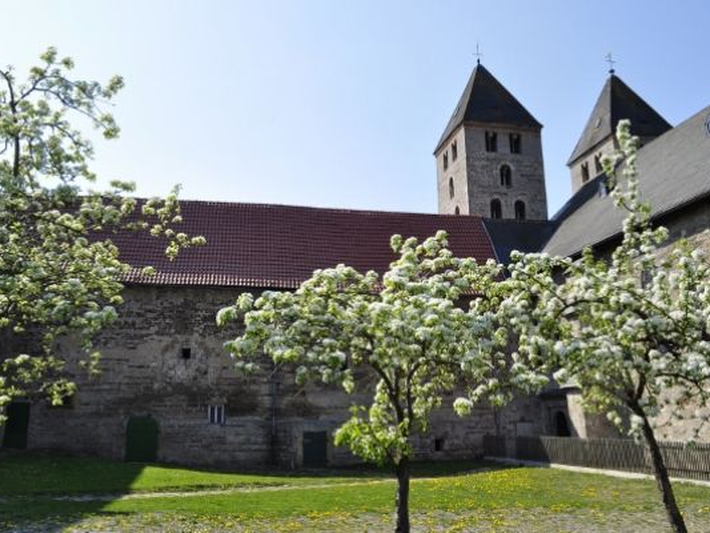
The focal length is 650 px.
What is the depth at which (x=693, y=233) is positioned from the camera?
63.1 ft

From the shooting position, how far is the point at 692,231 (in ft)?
63.4

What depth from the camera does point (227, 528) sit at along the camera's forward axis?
1041 centimetres

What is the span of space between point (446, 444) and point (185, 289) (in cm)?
1083

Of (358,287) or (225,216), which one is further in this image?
(225,216)

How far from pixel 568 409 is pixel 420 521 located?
1368 centimetres

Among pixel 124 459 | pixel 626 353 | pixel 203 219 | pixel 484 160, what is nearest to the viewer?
pixel 626 353

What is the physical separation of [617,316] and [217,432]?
678 inches

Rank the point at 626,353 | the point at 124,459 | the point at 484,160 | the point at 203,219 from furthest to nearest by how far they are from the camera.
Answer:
the point at 484,160
the point at 203,219
the point at 124,459
the point at 626,353

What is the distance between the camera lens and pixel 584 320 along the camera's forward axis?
815 centimetres

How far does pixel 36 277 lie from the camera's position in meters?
7.29

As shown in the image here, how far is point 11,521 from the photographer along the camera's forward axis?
11.0 meters

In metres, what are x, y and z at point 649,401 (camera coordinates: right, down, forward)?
(3.17, 1.46, 7.05)

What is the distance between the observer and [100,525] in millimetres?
10630

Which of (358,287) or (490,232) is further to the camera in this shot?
(490,232)

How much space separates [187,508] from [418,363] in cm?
709

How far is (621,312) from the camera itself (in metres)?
7.69

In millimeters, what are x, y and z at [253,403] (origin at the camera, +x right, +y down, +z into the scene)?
(-3513, 4735, 22398)

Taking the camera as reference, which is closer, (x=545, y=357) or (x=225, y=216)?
(x=545, y=357)

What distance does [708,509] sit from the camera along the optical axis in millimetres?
11773

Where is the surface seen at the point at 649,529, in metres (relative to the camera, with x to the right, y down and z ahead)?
(4.62, 4.13, 10.28)

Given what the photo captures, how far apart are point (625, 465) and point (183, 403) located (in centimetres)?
1385

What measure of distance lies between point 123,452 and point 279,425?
5180mm
